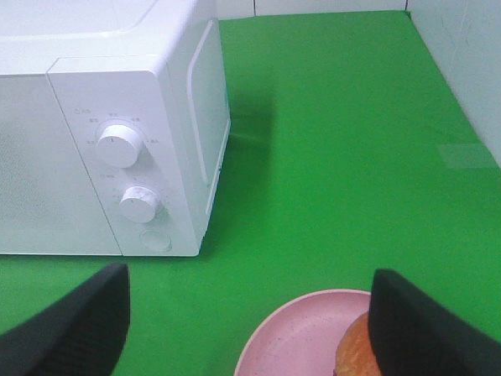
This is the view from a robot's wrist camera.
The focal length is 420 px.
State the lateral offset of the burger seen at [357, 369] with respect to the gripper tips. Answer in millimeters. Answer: 77 mm right
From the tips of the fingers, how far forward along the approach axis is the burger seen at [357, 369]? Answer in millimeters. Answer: 132 mm
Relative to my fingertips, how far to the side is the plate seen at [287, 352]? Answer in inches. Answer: 1.4 in right
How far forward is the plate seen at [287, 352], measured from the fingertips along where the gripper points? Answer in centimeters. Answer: 21.1 cm
